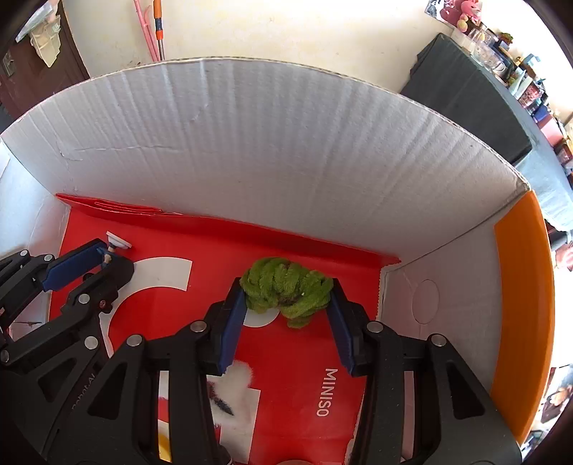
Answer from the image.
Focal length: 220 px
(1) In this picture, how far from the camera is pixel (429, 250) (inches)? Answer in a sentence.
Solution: That's 3.7 in.
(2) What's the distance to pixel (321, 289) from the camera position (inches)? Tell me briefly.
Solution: Approximately 3.9 in.
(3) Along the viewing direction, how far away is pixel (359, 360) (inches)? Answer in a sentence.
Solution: Its depth is about 2.4 in.
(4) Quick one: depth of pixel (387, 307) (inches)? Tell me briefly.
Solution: Looks like 4.7 in.
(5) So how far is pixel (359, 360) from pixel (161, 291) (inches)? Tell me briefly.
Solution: Close to 4.7 in.
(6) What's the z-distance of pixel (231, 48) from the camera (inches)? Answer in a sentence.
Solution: Its depth is about 29.0 in.
